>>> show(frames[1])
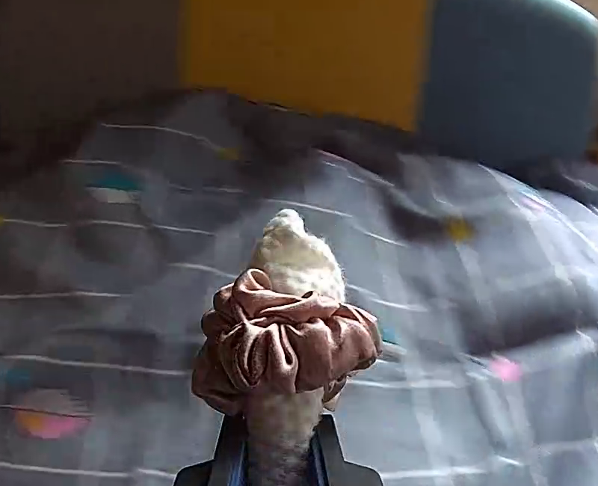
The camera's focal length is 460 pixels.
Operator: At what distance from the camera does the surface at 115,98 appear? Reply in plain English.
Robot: 70.1 cm, roughly.
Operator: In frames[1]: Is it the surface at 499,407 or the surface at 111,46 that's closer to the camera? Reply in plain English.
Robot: The surface at 499,407.
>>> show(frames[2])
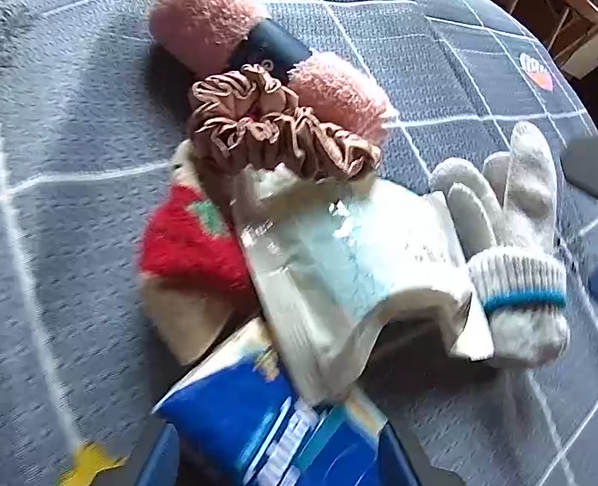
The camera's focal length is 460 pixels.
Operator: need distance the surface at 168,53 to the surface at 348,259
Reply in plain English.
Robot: That's roughly 14.1 cm.
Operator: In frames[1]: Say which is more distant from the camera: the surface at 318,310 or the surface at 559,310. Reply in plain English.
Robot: The surface at 559,310 sits farther back.
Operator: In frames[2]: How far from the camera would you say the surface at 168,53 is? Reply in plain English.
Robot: About 20.7 cm.
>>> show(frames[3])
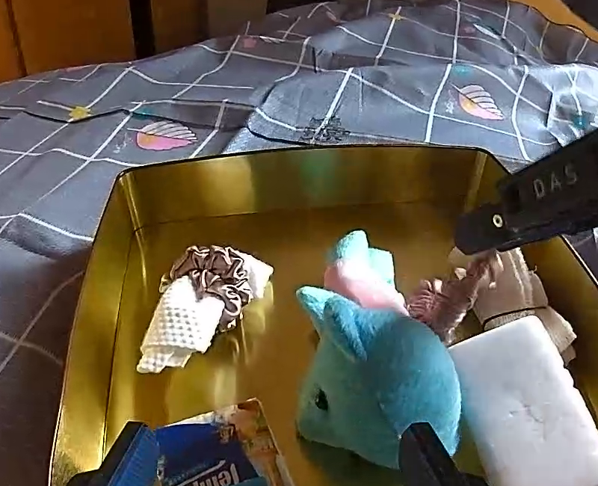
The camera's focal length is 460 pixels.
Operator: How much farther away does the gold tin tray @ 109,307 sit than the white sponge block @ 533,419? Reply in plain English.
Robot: Approximately 7.2 cm.
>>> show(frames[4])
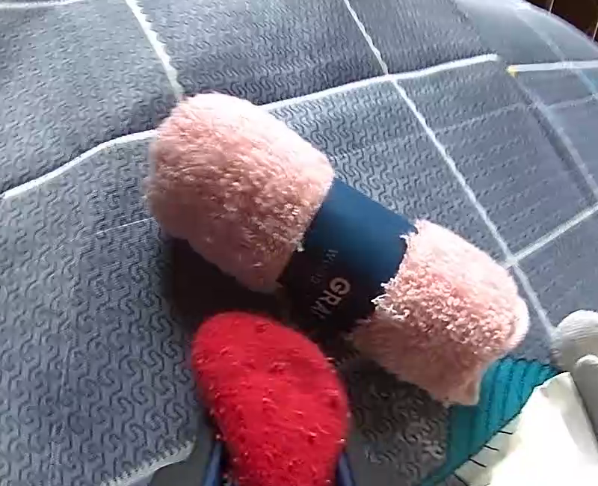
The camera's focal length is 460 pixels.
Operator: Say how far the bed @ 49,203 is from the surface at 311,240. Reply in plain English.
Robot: Best guess: 9.1 cm.
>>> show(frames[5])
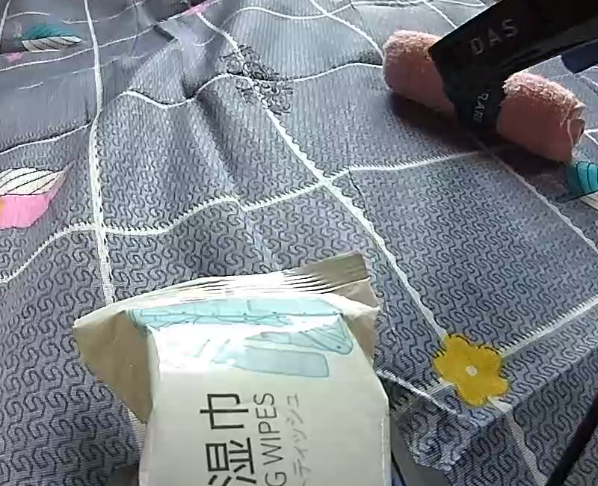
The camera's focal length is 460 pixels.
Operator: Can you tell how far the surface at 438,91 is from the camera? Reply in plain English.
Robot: About 25.2 cm from the camera.
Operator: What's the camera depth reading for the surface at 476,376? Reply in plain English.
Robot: It's roughly 13.5 cm from the lens.
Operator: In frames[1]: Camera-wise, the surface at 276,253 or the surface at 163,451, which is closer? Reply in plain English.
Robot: The surface at 276,253 is nearer the lens.
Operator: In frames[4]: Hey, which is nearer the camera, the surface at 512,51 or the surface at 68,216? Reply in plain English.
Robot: Pretty sure it's the surface at 68,216.
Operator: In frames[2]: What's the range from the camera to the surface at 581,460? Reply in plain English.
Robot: I'd say 21.9 cm.
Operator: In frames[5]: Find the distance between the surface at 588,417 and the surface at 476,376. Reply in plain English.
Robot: 4.3 cm
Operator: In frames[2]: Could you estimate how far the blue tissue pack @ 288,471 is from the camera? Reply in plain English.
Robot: About 12.3 cm.
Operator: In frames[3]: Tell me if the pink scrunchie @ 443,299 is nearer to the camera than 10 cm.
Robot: No.
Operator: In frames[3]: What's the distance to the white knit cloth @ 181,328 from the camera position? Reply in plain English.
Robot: I'd say 20.9 cm.
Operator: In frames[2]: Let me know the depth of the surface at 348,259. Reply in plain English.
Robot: The surface at 348,259 sits about 14.6 cm away.
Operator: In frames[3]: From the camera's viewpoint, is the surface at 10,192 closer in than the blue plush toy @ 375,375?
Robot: No.
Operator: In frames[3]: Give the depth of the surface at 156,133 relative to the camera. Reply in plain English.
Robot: The depth is 45.0 cm.
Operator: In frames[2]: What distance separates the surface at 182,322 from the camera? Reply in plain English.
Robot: It's 13.6 cm away.
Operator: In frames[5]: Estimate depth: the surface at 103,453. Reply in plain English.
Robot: Close to 11.0 cm.
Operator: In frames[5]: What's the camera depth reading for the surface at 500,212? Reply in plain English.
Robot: That's 20.1 cm.
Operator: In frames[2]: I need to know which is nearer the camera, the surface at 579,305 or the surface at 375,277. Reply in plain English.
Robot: Closer: the surface at 375,277
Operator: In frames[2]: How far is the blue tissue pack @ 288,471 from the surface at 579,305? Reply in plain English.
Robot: I'd say 25.4 cm.
